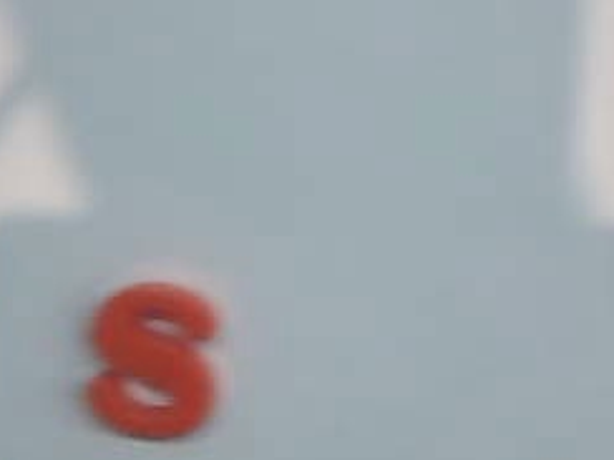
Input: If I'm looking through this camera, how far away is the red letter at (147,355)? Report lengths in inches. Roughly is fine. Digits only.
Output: 7
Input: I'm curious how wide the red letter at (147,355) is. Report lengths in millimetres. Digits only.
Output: 15
